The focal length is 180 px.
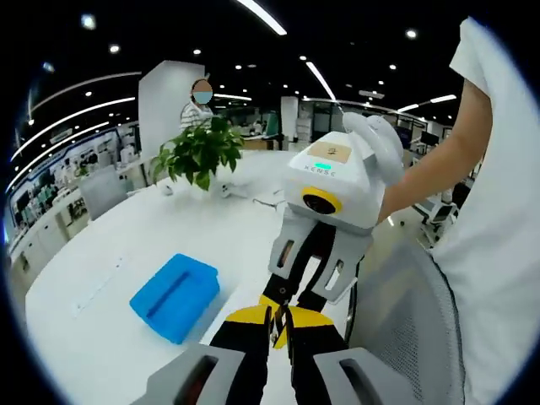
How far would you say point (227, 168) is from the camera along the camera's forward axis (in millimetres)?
1098

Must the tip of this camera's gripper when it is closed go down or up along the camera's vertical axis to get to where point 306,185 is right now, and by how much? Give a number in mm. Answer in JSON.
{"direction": "up", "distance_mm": 77}

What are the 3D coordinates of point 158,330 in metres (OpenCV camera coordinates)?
(-0.189, 0.174, 0.186)

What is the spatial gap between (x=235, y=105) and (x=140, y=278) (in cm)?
582.8

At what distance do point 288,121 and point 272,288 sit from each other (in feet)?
20.50

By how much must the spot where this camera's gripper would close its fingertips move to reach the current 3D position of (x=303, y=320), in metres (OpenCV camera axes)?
(0.009, -0.003, -0.030)

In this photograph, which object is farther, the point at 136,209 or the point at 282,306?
the point at 136,209

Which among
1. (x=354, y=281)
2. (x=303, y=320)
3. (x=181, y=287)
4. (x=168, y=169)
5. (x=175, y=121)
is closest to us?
(x=303, y=320)

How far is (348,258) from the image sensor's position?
0.425ft

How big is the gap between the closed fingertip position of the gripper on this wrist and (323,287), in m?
0.04

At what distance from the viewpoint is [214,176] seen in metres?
0.63

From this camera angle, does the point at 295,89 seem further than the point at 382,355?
Yes

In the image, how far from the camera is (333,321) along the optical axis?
268 millimetres

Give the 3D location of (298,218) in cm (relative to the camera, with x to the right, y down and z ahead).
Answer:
(1.6, 0.0, 15.5)

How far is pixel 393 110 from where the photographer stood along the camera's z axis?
4197 mm

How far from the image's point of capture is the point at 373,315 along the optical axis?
10.21 inches

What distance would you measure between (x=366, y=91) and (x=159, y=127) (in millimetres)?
5204

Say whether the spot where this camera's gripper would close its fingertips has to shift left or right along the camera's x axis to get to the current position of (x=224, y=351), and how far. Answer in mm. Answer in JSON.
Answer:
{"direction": "left", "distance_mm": 26}

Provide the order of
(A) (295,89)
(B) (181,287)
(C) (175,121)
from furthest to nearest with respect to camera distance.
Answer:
(A) (295,89)
(C) (175,121)
(B) (181,287)

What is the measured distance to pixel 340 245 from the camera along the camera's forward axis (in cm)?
13.3

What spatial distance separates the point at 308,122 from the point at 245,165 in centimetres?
525.6

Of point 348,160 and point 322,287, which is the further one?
point 322,287

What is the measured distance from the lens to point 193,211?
2.003ft

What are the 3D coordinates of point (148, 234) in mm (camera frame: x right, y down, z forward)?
(-443, 52, 481)

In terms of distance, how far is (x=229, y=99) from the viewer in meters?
4.53

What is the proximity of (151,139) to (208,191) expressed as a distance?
9.214 feet

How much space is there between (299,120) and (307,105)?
24.32 inches
